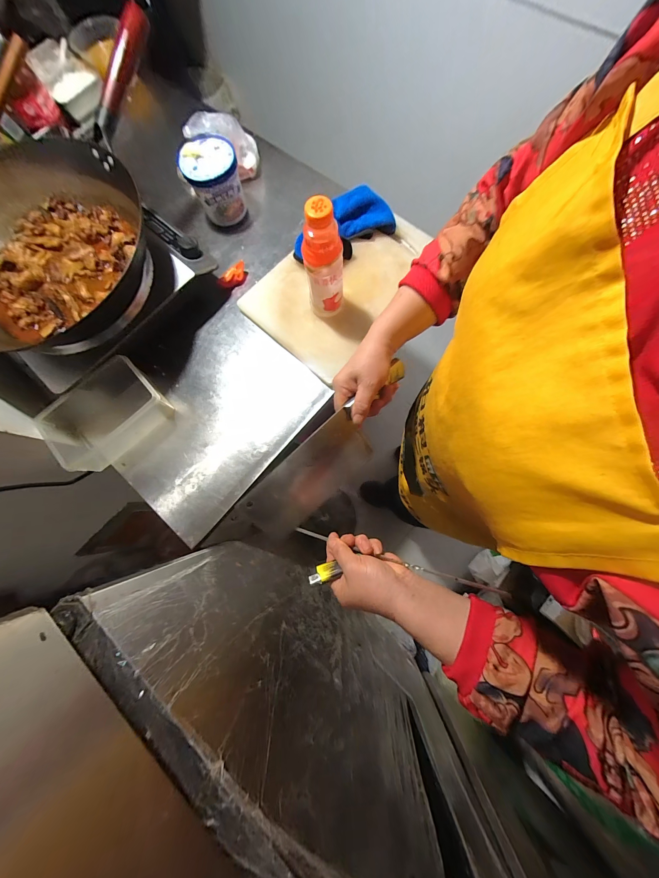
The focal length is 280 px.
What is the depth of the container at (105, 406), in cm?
53.1
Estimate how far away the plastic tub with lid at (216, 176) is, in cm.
61.5
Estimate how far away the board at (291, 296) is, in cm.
59.0
